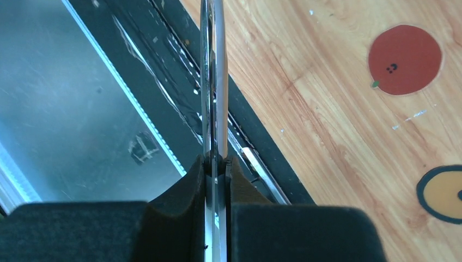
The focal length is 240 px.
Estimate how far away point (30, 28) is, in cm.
42.6
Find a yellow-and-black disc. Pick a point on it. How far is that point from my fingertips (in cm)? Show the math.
Where the fingertips would meet: at (219, 160), depth ≈ 14.9 cm
Yellow-and-black disc: at (444, 194), depth ≈ 30.9 cm
Forward = object depth - fingertip depth = 30.9 - 14.9 = 16.0 cm
Right of the fingertips ≈ 29.3 cm
Down from the fingertips ≈ 6.6 cm
Distance = √(forward² + right² + down²) = √(16.0² + 29.3² + 6.6²) = 34.0 cm
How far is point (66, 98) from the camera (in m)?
0.438
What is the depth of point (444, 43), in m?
0.278
